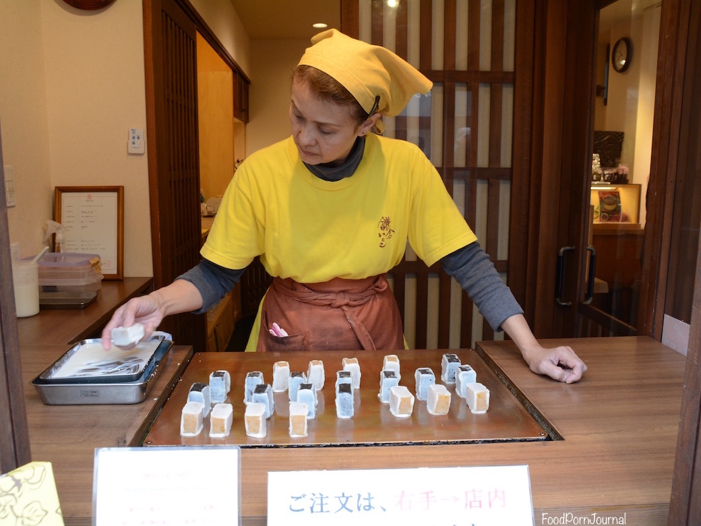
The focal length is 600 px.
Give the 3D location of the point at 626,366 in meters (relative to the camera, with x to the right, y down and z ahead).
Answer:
(0.62, 0.23, 1.36)

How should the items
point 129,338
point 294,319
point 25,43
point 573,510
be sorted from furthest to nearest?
point 25,43 → point 294,319 → point 129,338 → point 573,510

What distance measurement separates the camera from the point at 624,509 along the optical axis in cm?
83

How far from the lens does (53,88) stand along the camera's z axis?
99.9 inches

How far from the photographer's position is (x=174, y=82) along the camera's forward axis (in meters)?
3.07

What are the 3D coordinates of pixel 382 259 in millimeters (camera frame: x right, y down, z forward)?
(87, -10, 1637)

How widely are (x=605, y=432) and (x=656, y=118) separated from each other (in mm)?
933

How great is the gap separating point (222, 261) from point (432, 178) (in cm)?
61

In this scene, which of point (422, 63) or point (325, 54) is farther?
point (422, 63)

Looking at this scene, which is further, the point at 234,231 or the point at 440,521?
the point at 234,231

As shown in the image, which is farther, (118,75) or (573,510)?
(118,75)

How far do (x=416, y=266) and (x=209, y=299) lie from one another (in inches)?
58.1

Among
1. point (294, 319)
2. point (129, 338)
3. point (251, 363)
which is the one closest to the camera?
point (129, 338)

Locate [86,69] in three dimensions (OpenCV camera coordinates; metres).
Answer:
(-1.13, -0.82, 2.54)

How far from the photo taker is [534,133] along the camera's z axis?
269cm

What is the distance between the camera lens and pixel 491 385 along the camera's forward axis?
1.27 metres

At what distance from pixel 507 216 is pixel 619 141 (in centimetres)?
66

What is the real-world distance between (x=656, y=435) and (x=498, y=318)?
50 cm

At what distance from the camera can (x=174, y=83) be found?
3092mm

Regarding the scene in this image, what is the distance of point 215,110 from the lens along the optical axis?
540cm

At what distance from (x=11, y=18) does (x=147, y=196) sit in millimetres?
841

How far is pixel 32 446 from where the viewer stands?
0.94m

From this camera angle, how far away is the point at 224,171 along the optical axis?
5.62 meters
